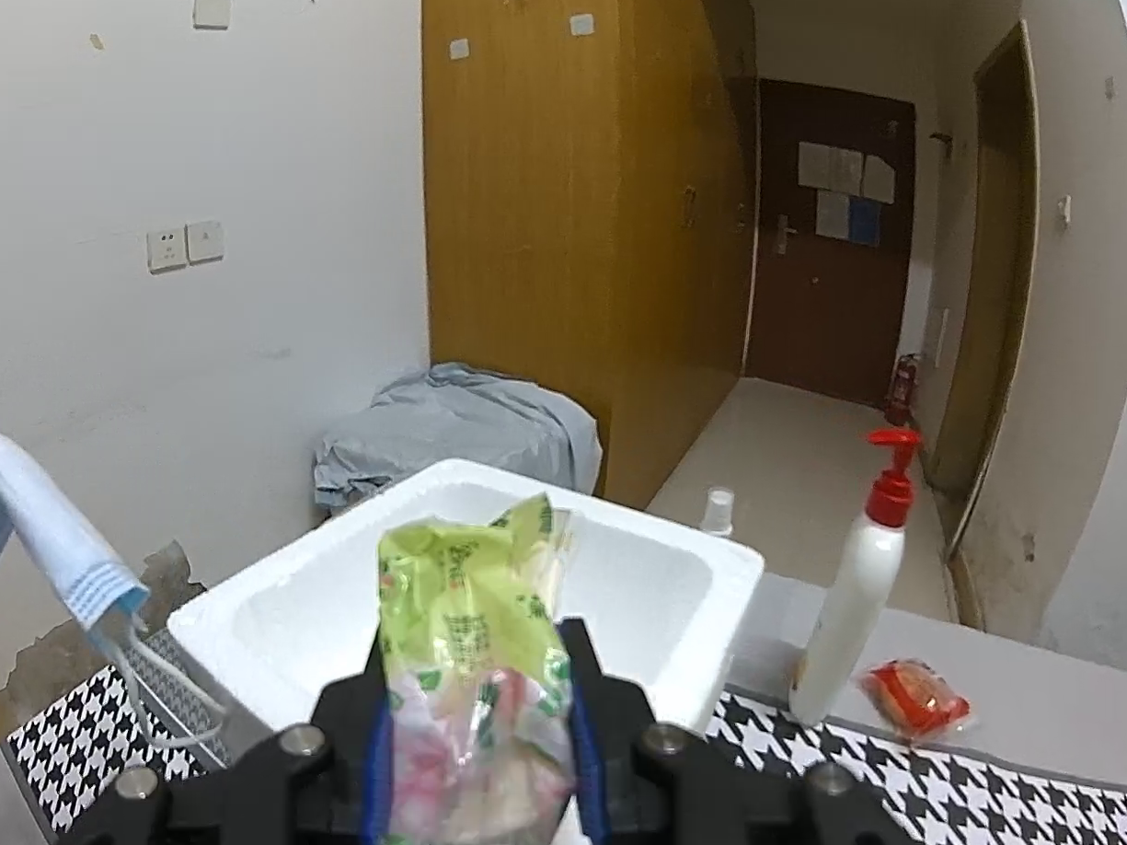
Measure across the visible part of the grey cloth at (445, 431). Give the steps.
Real size ~ 69.0 cm
Endpoints: (321, 439), (595, 423)
Size in the image = sqrt((595 - 321)**2 + (439 - 423)**2) = 274 px
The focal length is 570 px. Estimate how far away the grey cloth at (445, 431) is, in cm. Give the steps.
Distance = focal length * real size / size in the image = 570 * 69.0 / 274 = 143.5 cm
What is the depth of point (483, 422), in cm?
138.0
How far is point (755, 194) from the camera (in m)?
2.947
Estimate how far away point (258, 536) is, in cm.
131.6
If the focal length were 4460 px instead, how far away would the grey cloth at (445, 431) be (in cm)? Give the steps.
Distance = focal length * real size / size in the image = 4460 * 69.0 / 274 = 1123.1 cm
